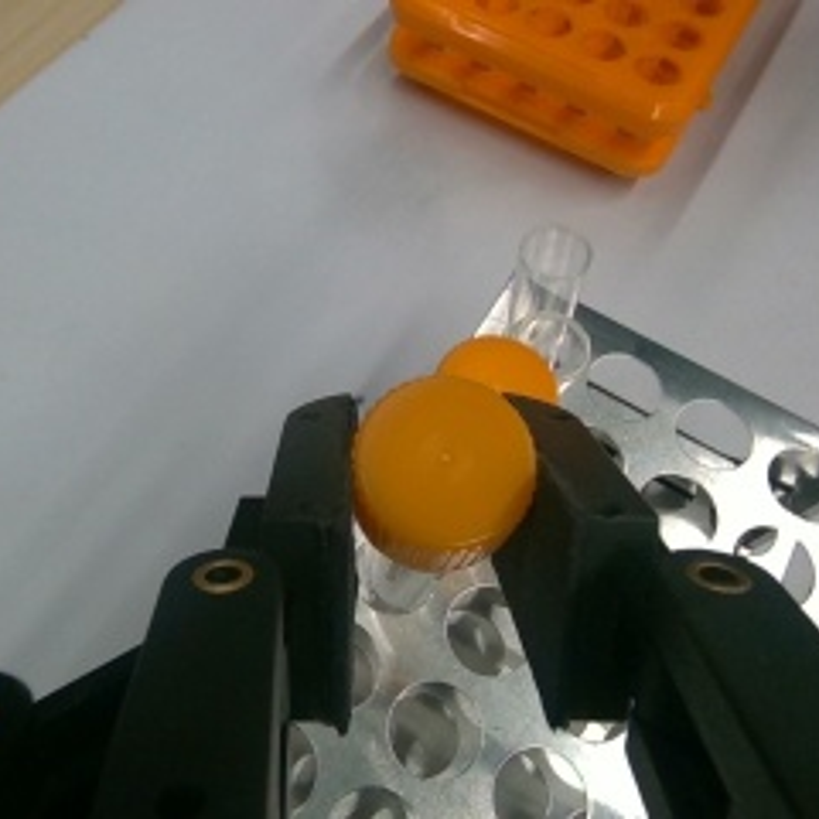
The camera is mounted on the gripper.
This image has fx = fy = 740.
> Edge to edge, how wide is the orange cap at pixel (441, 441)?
21 millimetres
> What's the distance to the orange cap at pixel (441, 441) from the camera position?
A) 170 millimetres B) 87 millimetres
B)
